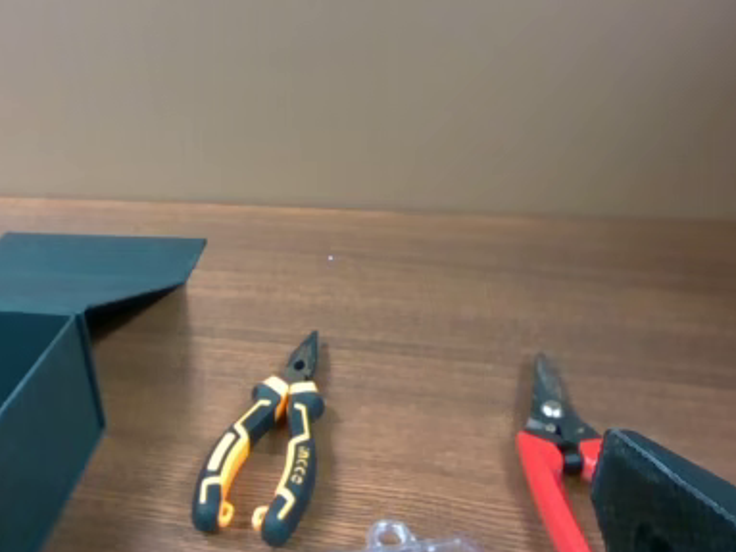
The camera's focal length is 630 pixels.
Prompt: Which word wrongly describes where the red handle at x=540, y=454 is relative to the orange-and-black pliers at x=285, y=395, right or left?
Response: Left

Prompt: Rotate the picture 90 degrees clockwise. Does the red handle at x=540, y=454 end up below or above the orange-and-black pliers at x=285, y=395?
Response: Below

